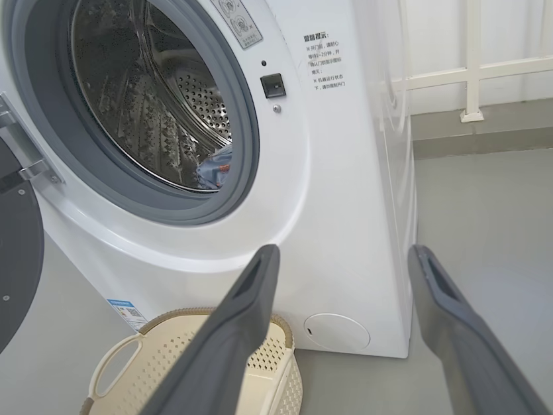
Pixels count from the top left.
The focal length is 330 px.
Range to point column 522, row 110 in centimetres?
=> Point column 522, row 110 appears at a camera distance of 88.5 cm.
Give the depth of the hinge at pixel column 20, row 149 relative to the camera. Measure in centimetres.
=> The distance from the camera to the hinge at pixel column 20, row 149 is 46.8 cm.
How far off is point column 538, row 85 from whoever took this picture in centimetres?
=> Point column 538, row 85 sits 86.2 cm from the camera.
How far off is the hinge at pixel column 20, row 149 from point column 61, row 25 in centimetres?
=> The 3D distance between point column 61, row 25 and the hinge at pixel column 20, row 149 comes to 17.0 cm.
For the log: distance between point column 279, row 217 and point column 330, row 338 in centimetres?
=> As the crow flies, point column 279, row 217 to point column 330, row 338 is 21.4 cm.
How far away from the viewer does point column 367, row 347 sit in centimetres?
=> Point column 367, row 347 has a depth from the camera of 46.3 cm.
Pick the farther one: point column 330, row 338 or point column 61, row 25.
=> Between point column 330, row 338 and point column 61, row 25, the greater distance from the camera belongs to point column 330, row 338.
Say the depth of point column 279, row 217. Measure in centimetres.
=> The distance from the camera to point column 279, row 217 is 39.9 cm.
